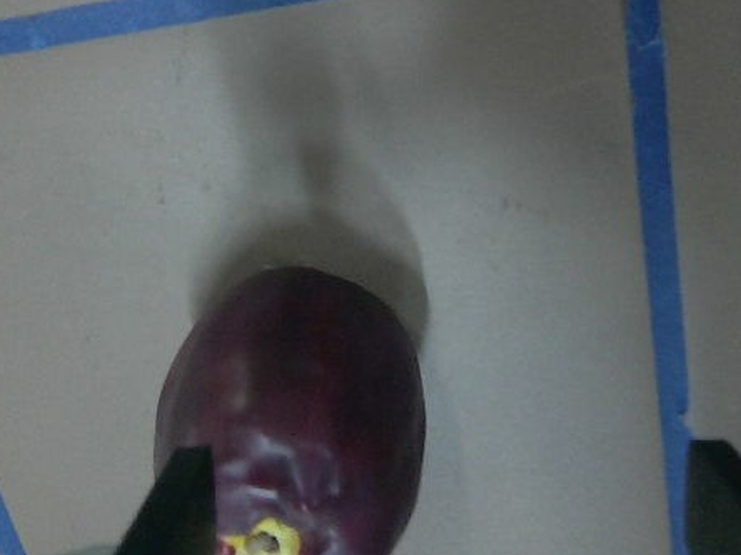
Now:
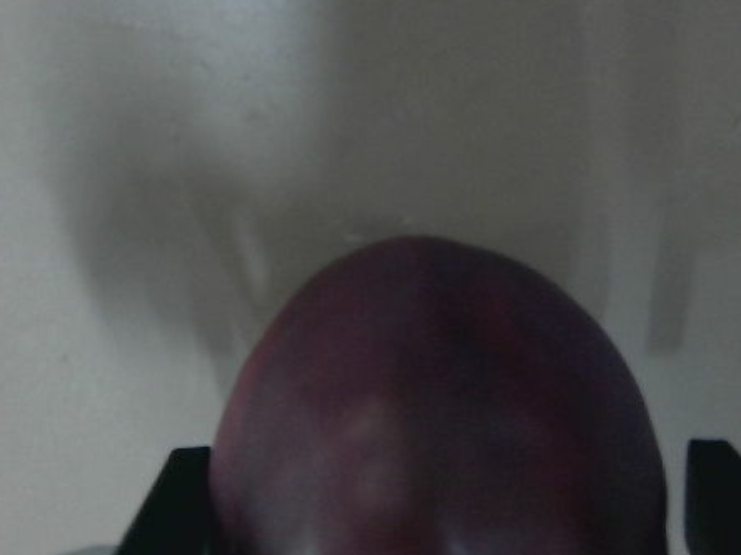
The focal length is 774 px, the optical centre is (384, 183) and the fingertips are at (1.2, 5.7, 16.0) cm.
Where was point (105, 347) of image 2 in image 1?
[113, 332]
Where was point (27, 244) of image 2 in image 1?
[69, 262]
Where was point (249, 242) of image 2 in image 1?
[204, 266]
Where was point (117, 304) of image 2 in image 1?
[122, 304]
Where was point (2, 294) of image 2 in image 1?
[51, 293]
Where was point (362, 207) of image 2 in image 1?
[273, 248]
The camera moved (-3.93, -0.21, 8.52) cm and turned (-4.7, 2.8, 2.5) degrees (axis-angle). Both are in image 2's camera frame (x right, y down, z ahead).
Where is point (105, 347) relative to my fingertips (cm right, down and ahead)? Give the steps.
Match in image 1: (113, 332)
Lens distortion: small
Without the rotation = (113, 332) rotated by (4.7, -2.8, -2.5) degrees = (79, 282)
Disparity in y = 282 - 347 = -65 px
Pixels from centre = 282 - 183 = 99 px
Depth = (focal length * move down - pixels from centre * move ahead) / disparity = (774 * (-0.21) - 99 * 8.52) / (-65) = (-162.54 - 843.48) / (-65) = -1006.02 / (-65) = 15.5 cm
Right of the camera = (x - centre x) * depth / focal length = (105 - 384) * 15.5 / 774 = -5.6 cm
Down from the camera = (y - centre y) * depth / focal length = (347 - 183) * 15.5 / 774 = 3.3 cm
Offset = (right, down, depth) - fingertips = (-5.6, 3.3, 15.5) - (1.2, 5.7, 16.0) = (-6.8, -2.4, -0.5) cm
Between the fingers? no
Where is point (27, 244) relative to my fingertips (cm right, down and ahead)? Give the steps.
Match in image 1: (69, 262)
Lens distortion: small
Without the rotation = (69, 262) rotated by (4.7, -2.8, -2.5) degrees = (28, 214)
Disparity in y = 214 - 244 = -30 px
Pixels from centre = 214 - 183 = 31 px
Depth = (focal length * move down - pixels from centre * move ahead) / disparity = (774 * (-0.21) - 31 * 8.52) / (-30) = (-162.54 - 264.12) / (-30) = -426.66 / (-30) = 14.2 cm
Right of the camera = (x - centre x) * depth / focal length = (27 - 384) * 14.2 / 774 = -6.5 cm
Down from the camera = (y - centre y) * depth / focal length = (244 - 183) * 14.2 / 774 = 1.1 cm
Offset = (right, down, depth) - fingertips = (-6.5, 1.1, 14.2) - (1.2, 5.7, 16.0) = (-7.7, -4.6, -1.8) cm
Between the fingers? no
